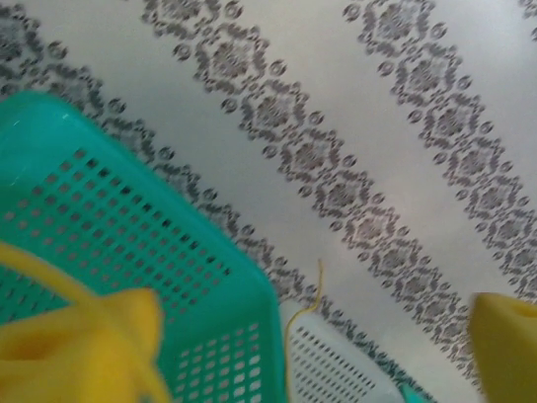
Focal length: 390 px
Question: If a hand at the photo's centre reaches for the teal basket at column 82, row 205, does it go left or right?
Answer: left

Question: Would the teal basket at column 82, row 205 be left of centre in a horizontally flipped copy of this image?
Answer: no

